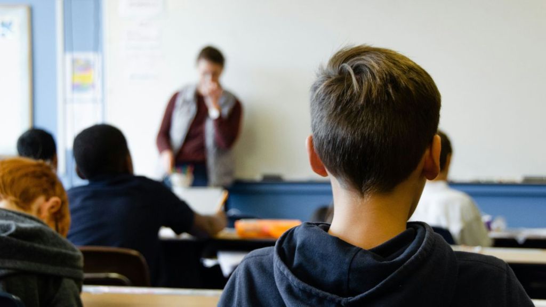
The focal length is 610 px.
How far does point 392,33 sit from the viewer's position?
4.43 m

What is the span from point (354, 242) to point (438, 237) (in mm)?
108

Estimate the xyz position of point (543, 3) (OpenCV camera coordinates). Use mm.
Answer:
(1895, -1048, 4246)

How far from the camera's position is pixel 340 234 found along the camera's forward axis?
32.3 inches

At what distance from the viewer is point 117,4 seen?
4773 millimetres

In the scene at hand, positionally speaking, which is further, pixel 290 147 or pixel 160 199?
pixel 290 147

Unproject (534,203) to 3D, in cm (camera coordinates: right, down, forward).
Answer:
(186, 36, 430)

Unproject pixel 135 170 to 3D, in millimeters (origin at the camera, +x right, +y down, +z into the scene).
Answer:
(-1100, 138, 4840)

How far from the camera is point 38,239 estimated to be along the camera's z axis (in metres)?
1.32

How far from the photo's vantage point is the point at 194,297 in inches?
58.2

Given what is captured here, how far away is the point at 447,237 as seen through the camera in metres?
2.32

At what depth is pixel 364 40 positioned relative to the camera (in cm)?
448

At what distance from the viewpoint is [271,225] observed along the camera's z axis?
8.24ft

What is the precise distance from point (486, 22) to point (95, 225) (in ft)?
10.7

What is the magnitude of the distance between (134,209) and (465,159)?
290 cm

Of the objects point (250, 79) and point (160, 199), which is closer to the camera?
point (160, 199)

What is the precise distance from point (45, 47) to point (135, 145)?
112 cm

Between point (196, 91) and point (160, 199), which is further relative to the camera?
point (196, 91)

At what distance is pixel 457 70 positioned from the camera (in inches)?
172

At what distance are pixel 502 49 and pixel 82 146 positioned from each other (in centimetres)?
319

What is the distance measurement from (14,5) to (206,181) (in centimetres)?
218
